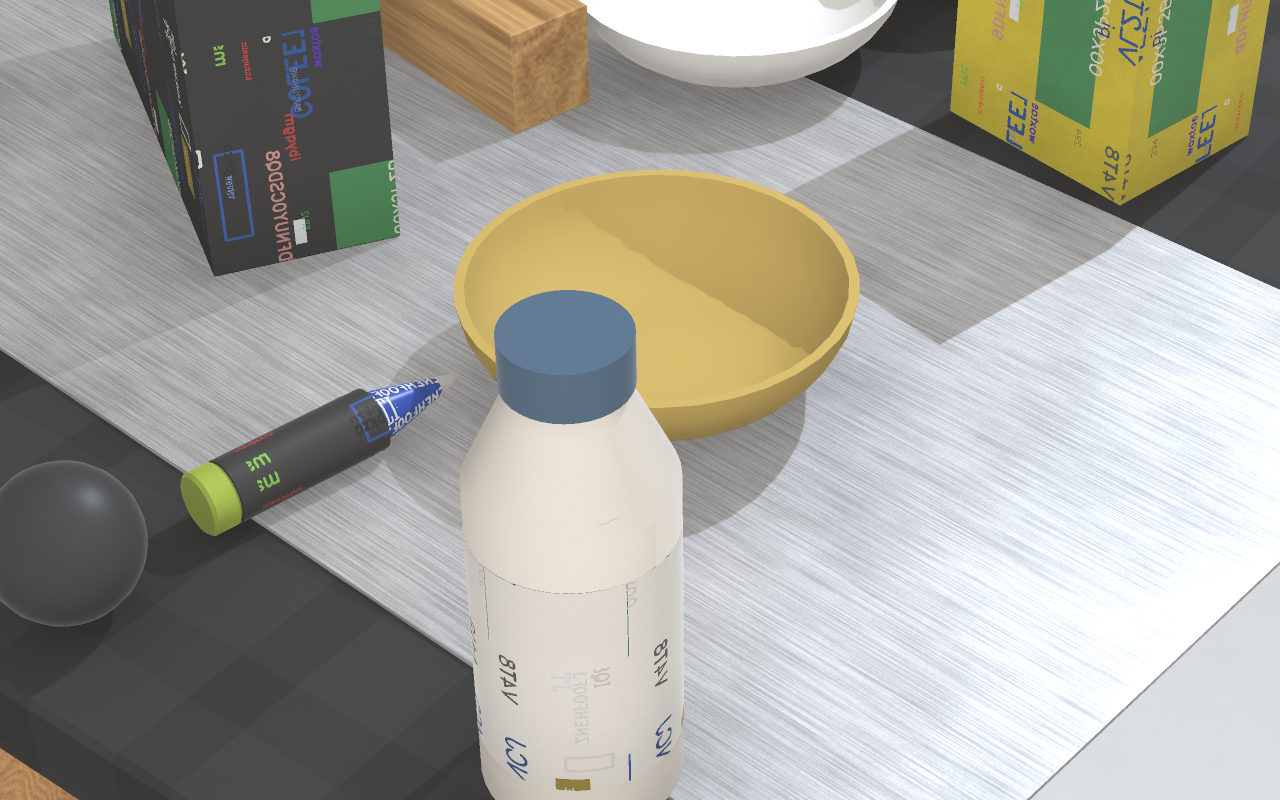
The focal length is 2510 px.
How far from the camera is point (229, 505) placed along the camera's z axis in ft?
2.185

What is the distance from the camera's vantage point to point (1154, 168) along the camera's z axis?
31.37 inches

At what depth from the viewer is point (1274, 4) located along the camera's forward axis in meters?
0.893

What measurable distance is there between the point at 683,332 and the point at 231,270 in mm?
143

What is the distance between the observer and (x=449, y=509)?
0.683 meters

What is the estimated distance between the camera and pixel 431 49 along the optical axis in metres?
0.850

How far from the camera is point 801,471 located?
0.693m

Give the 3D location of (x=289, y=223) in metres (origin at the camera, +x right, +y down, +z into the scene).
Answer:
(-0.107, -0.054, 0.767)

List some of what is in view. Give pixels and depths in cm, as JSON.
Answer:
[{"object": "bowl", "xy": [683, 283], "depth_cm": 75.2}, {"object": "bottle", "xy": [574, 563], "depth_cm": 53.8}]

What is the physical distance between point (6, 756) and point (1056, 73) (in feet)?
3.869

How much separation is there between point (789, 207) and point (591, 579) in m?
0.226

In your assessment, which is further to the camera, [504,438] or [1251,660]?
[1251,660]

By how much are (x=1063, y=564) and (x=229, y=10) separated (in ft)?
0.924

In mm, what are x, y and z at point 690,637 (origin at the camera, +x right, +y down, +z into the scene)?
(13, 61, 642)

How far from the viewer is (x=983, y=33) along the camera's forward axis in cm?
81.0

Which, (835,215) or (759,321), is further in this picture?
(835,215)

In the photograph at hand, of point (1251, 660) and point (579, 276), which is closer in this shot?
point (579, 276)

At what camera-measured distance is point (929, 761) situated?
0.607 metres
